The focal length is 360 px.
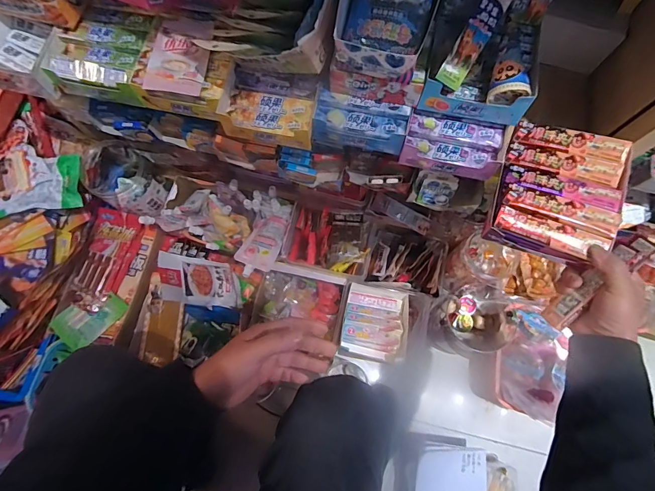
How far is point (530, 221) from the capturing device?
0.430 metres

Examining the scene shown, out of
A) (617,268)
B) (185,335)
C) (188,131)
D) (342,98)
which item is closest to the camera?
(617,268)

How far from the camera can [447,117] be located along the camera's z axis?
1.615 ft

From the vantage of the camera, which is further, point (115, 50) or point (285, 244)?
point (285, 244)

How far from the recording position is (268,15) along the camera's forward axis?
42.9 centimetres

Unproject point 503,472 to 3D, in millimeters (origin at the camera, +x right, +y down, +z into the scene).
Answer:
(387, 500, 798)

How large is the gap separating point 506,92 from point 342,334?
54.4 cm

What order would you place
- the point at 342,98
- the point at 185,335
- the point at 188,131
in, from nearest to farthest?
the point at 342,98 → the point at 188,131 → the point at 185,335

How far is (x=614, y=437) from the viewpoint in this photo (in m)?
0.360

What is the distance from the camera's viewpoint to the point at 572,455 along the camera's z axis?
0.374 m

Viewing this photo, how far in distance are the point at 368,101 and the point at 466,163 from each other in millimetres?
165

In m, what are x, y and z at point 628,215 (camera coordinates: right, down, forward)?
(0.674, -0.067, 0.811)

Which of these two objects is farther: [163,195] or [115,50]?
[163,195]

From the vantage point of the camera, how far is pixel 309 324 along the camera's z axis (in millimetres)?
436

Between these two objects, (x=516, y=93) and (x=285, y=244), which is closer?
(x=516, y=93)

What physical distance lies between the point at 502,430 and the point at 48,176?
1.145 m

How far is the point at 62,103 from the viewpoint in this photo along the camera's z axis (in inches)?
25.53

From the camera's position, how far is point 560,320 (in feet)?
1.450

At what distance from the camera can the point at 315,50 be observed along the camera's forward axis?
0.443 meters

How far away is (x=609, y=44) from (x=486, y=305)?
1.925 feet

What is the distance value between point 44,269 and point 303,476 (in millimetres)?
766

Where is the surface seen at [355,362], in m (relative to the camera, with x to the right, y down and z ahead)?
(0.069, 0.285, 0.883)

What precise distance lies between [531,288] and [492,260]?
0.132 meters
